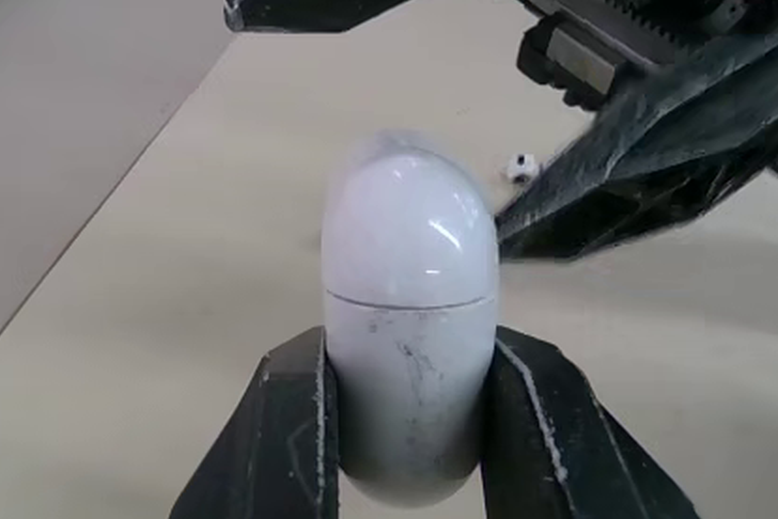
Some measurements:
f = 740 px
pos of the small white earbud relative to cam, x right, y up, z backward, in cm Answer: (8.3, 6.6, -35.4)
